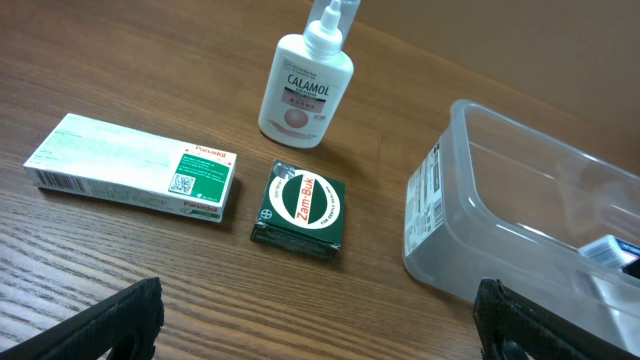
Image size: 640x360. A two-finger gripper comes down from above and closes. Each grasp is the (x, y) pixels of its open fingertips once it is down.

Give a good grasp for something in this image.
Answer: [[247, 197], [348, 230]]

